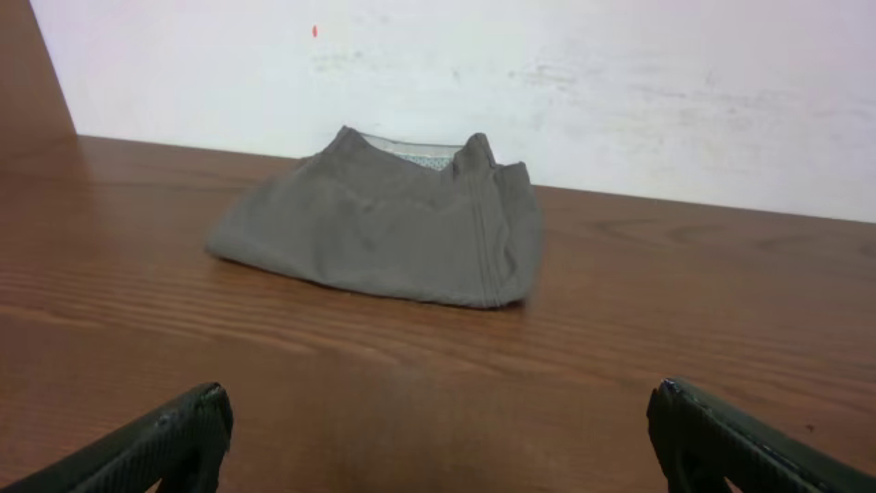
Is the grey cloth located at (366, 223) inside 200 mm of the manipulator's finger tips? Answer yes or no. no
